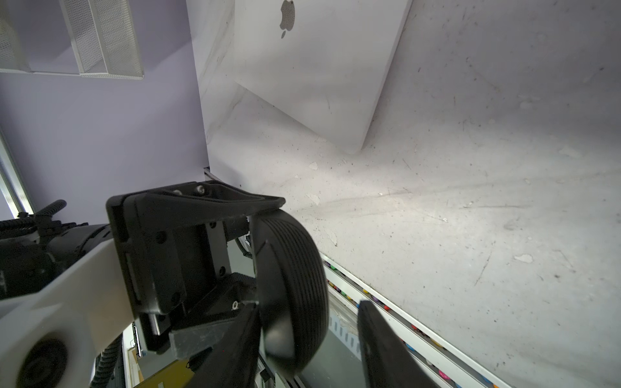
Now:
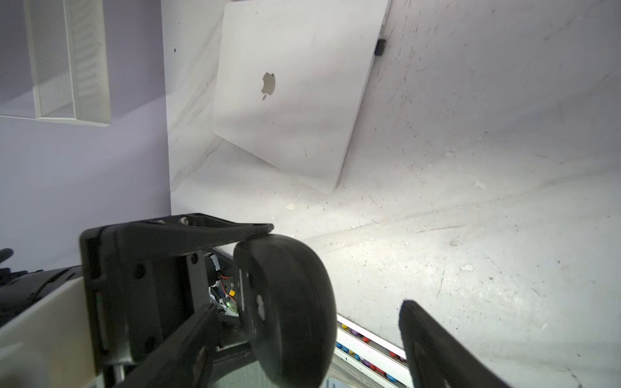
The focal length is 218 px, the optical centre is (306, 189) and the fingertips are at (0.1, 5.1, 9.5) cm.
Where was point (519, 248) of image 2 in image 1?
[614, 245]
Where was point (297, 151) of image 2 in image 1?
[320, 103]
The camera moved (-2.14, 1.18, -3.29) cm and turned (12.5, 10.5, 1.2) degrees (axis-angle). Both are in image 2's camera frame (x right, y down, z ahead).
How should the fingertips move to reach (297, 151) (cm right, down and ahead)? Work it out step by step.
Same point in image 1: (320, 103)
Lens distortion: small
With the camera's turn undone = (320, 103) rotated by (-12.5, -10.5, -1.2) degrees = (279, 154)
Parallax in x = 279 − 297 = -18 px
Pixels from centre = 279 − 306 = -27 px
Depth = (focal length × move right − pixels from centre × move ahead) ÷ parallax = (218 × (-2.14) − (-27) × (-3.29)) ÷ (-18) = (-466.52 − 88.83) ÷ (-18) = -555.35 ÷ (-18) = 30.9 cm
Right of the camera ≈ -1.2 cm
Down from the camera ≈ -5.0 cm
From the fingertips = (right, down, depth) − fingertips = (-1.2, -5.0, 30.9) − (0.1, 5.1, 9.5) = (-1.3, -10.1, 21.4) cm
Would the fingertips close on that exact spot? no
